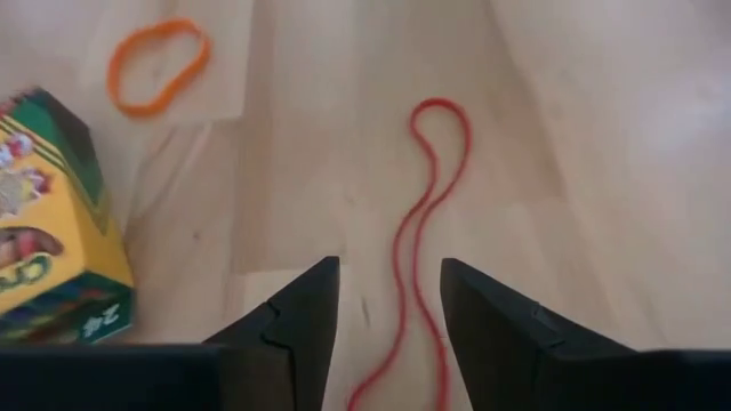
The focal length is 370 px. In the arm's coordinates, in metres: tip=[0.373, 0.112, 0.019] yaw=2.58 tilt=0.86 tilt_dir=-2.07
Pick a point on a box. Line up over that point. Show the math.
Box: at (66, 296)
Spot straight below the gripper: (397, 298)
Gap right in the picture ≈ -0.109 m
Gap up in the picture ≈ -0.005 m
Picture right, in the arm's axes = (cos(yaw), sin(yaw)) = (cos(2.58), sin(2.58)) = (-0.846, 0.533)
Picture up, in the arm's axes = (-sin(yaw), cos(yaw)) = (-0.533, -0.846)
Move = gap right · picture right + gap up · picture up = -0.109 · (-0.846, 0.533) + (-0.005) · (-0.533, -0.846) = (0.095, -0.054) m
Goal = tip + move = (0.373, 0.112) + (0.095, -0.054) = (0.468, 0.058) m
Length of the move = √(0.095² + (-0.054)²) = 0.109 m
Lined up to begin with (within 0.02 m)? 0.109 ≥ 0.02, so no
